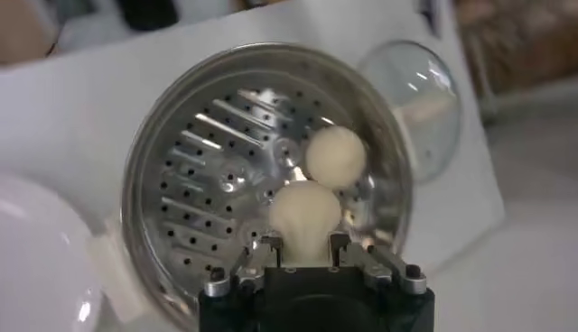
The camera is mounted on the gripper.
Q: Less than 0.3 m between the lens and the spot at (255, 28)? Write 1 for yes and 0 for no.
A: 0
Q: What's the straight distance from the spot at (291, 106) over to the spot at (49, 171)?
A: 0.336 m
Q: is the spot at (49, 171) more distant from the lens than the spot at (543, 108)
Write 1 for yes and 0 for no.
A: 0
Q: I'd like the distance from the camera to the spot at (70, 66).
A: 0.406 m
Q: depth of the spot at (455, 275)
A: 0.589 m
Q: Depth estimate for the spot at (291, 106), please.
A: 0.361 m
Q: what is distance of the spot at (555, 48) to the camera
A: 1.844 m
